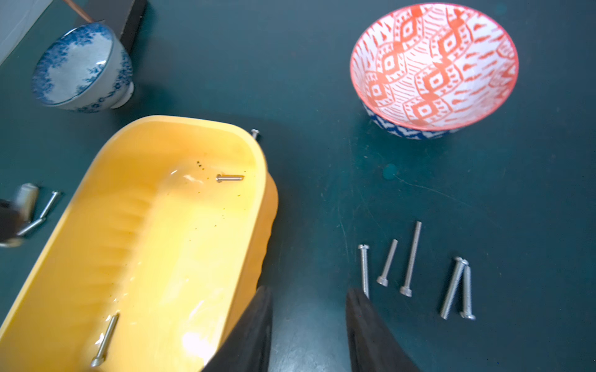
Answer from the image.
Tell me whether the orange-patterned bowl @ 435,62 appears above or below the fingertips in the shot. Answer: above
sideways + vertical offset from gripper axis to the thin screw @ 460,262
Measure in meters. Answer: 0.121 right, then 0.037 down
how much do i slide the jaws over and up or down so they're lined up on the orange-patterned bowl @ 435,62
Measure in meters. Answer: 0.126 right, then 0.094 up
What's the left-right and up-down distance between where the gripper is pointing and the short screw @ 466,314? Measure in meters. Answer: 0.118 right, then 0.060 down
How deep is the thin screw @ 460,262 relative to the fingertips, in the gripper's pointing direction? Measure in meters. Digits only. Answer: 0.058
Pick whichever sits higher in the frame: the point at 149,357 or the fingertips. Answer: the fingertips
